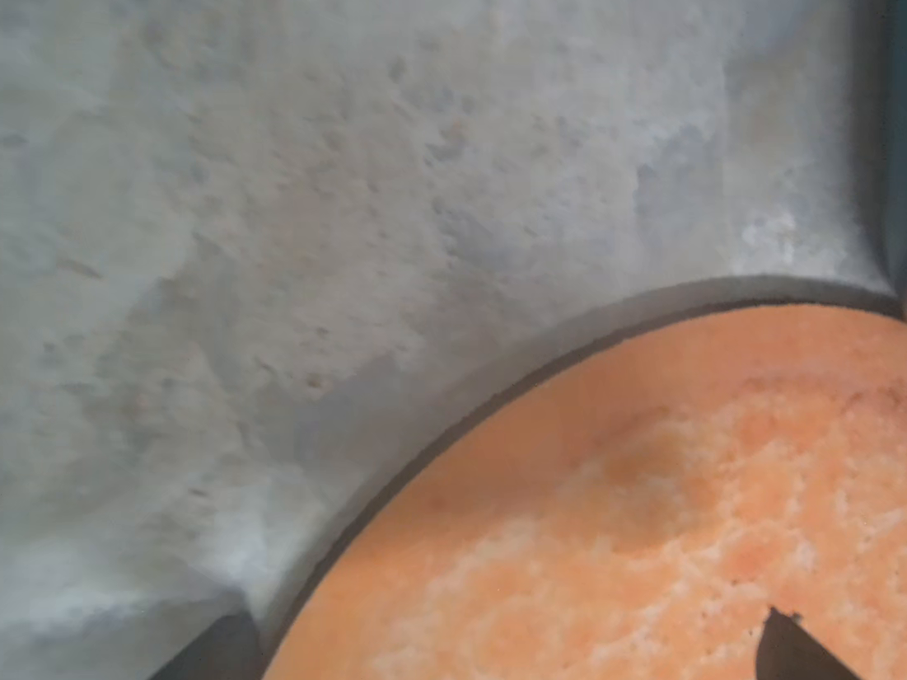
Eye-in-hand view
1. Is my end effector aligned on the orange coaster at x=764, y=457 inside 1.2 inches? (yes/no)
no
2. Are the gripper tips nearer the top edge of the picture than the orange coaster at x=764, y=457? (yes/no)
no
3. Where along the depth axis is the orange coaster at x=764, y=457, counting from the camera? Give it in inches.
~4.3 inches
